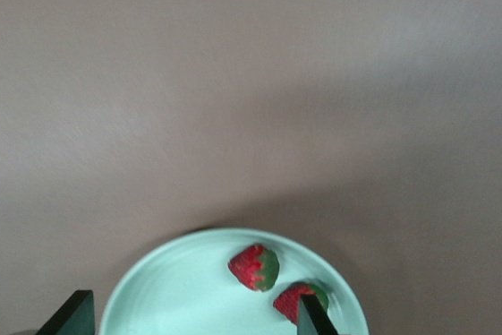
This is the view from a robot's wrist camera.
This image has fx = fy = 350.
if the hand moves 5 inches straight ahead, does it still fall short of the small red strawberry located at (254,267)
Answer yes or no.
no
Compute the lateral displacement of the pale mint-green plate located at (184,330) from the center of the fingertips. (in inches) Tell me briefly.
0.7 inches to the left, roughly.
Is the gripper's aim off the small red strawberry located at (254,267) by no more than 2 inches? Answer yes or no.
yes
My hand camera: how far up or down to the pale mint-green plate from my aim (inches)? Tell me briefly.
Should be 2.7 inches down.
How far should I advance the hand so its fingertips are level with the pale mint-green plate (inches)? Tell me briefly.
Something like 4.4 inches.
